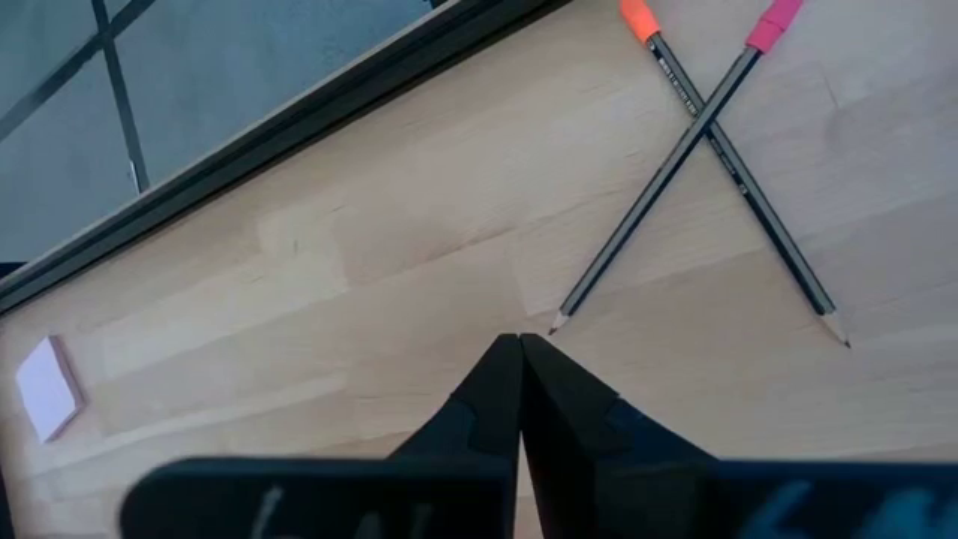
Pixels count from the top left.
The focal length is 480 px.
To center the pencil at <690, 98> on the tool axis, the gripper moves 8.7cm right and 5.1cm up.
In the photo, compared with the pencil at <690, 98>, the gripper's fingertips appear lower.
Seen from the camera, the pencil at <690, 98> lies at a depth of 21.9cm.
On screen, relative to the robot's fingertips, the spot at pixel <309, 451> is lower.
